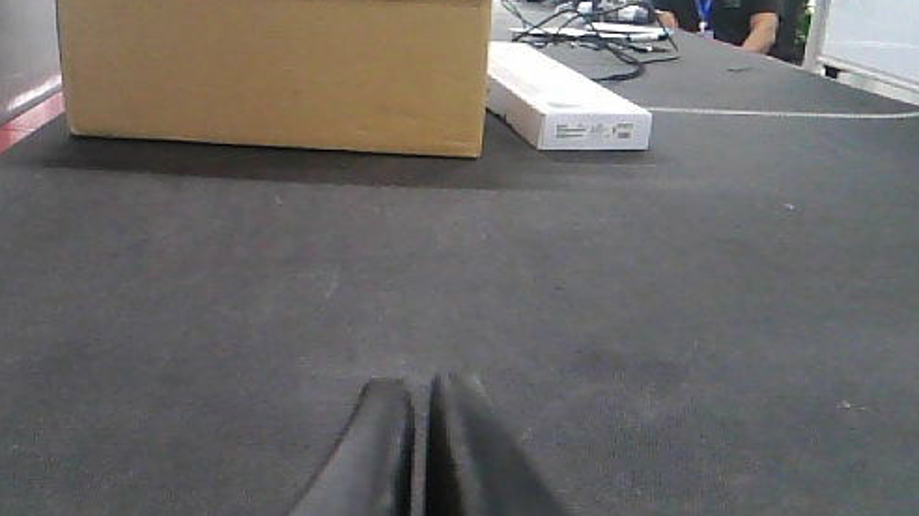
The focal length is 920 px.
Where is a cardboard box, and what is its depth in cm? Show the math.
Pixel: (215, 25)
Edge pixels: (58, 17), (487, 42)
Size in the image = √((487 − 58)² + (42 − 17)²) = 430 px
Physical size ≈ 44.7 cm
Distance = focal length × physical size ÷ size in the image = 920 × 44.7 ÷ 430 = 95.6 cm
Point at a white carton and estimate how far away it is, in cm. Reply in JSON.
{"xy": [548, 100], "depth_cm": 114.1}
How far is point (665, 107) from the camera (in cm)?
139.0
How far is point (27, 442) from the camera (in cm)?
45.3
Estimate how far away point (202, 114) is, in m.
1.00
